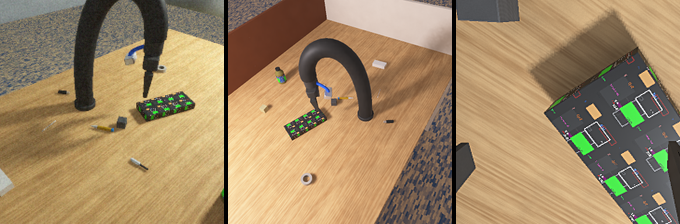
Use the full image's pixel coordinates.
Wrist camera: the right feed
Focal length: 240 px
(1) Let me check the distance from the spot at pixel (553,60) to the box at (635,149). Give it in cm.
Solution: Measured point to point, the spot at pixel (553,60) and the box at (635,149) are 10.7 centimetres apart.
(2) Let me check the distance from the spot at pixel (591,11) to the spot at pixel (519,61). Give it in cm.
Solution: Measured point to point, the spot at pixel (591,11) and the spot at pixel (519,61) are 8.0 centimetres apart.
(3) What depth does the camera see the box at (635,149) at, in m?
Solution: The distance from the camera to the box at (635,149) is 0.199 metres.
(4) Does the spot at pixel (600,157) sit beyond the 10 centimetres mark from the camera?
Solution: Yes.
